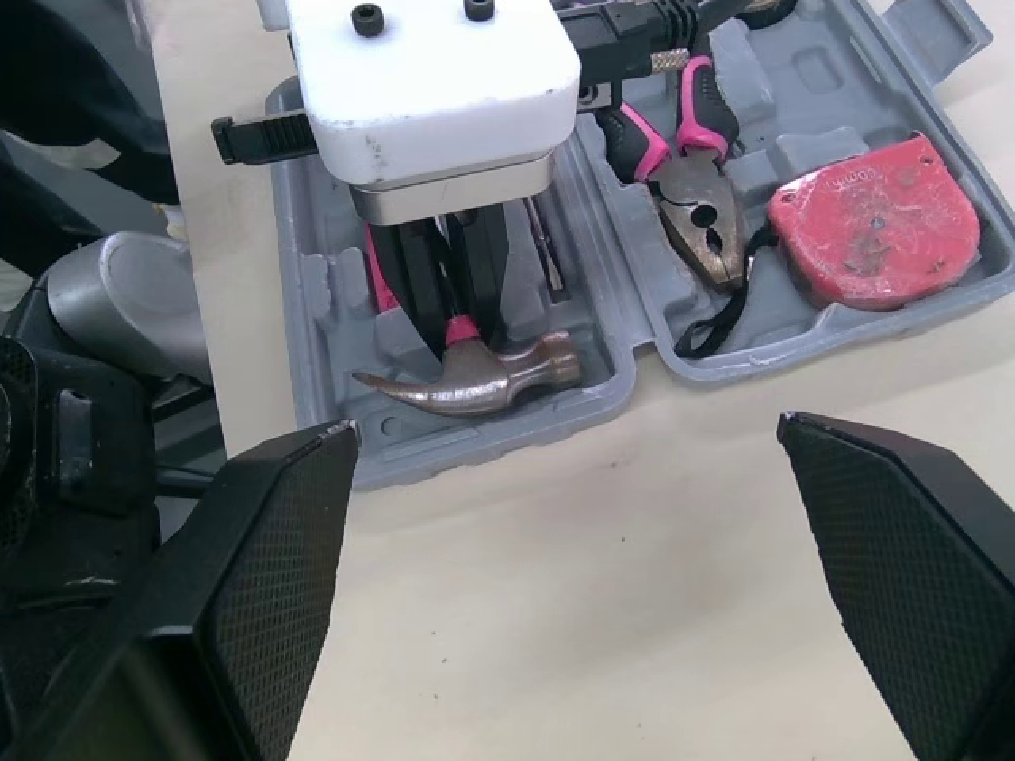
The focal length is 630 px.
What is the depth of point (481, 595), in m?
0.21
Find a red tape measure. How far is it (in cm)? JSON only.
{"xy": [873, 208], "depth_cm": 21.2}
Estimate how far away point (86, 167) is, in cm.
94.3
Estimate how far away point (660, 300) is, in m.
0.22
